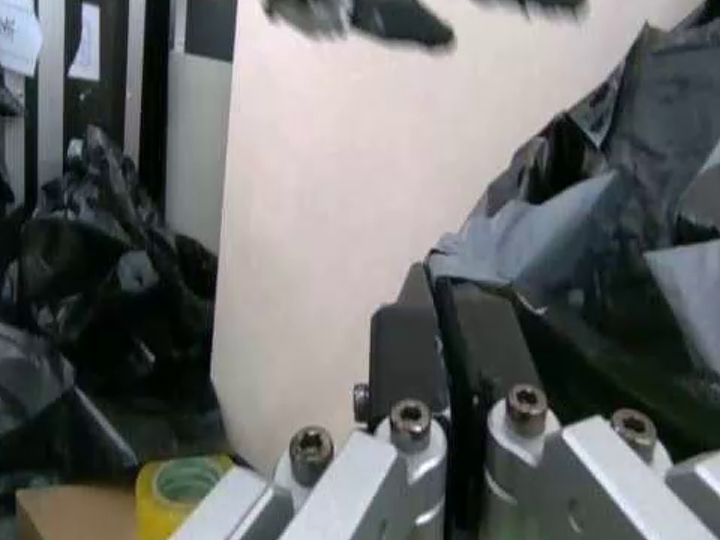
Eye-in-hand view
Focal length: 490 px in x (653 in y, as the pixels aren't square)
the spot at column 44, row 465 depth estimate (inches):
24
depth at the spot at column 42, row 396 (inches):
25
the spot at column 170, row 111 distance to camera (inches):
43
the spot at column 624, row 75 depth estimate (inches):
13
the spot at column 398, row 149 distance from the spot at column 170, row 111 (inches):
29
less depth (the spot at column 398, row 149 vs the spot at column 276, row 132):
spot at column 398, row 149
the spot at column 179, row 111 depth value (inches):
42
